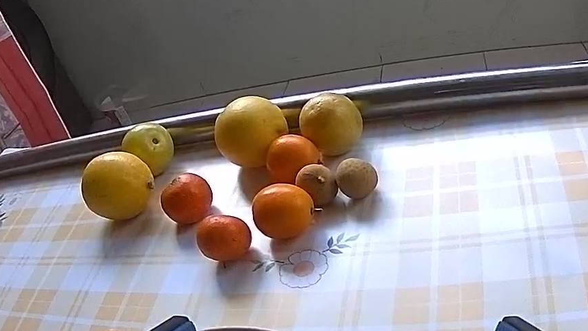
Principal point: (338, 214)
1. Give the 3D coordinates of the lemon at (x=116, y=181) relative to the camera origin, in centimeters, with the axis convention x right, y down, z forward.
(-17.6, -1.1, 37.1)
